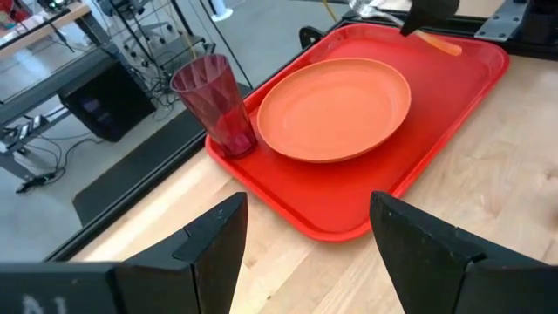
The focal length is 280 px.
If the gripper stays where it is, which is closer to its fingertips, the plate at (x=334, y=109) or the cup?
The cup.

The tray at (x=316, y=194) is the goal: which vertical direction on screen gets the cup there?
Down.

The cup is where the tray at (x=316, y=194) has to end up. Which way does it move, left or right?
Left.

